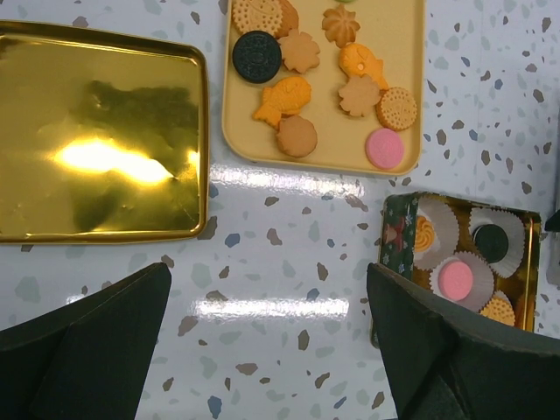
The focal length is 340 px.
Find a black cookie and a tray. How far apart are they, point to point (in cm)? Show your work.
Black cookie: pixel (257, 52), depth ≈ 31.3 cm
Tray: pixel (103, 109), depth ≈ 29.2 cm
Difference in the image plane ≈ 14.4 cm
Depth difference = 31.3 − 29.2 = 2.1 cm
Total distance = √(difference in the image plane² + depth difference²) = √(14.4² + 2.1²) = 14.6 cm
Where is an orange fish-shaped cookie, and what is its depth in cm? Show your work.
Pixel: (289, 95)
Edges: (255, 119), (306, 82)
Apparent span = √((306 − 255)² + (119 − 82)²) = 63 px
Actual span ≈ 6.1 cm
Distance from the camera = focal length × actual span / apparent span = 340 × 6.1 / 63 = 32.9 cm
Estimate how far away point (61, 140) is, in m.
0.282
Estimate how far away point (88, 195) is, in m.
0.287
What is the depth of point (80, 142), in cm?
28.6
